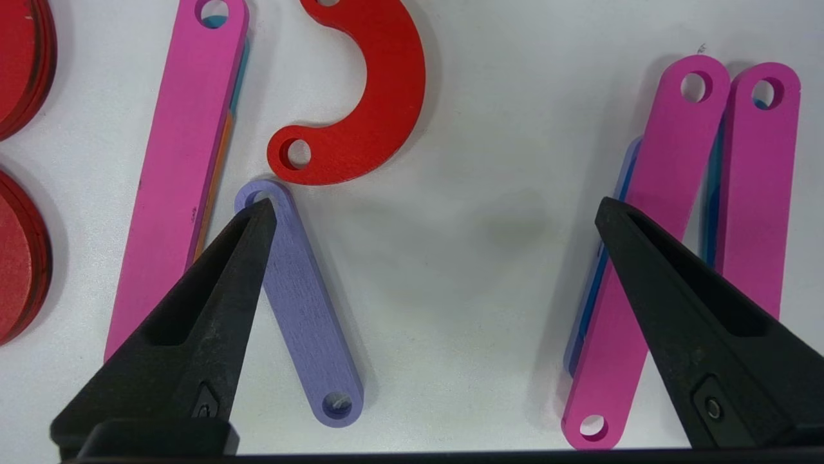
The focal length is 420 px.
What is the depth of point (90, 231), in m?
0.138
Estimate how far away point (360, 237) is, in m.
0.140
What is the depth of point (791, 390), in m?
0.063
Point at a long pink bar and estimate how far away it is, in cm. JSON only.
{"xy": [204, 49], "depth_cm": 12.2}
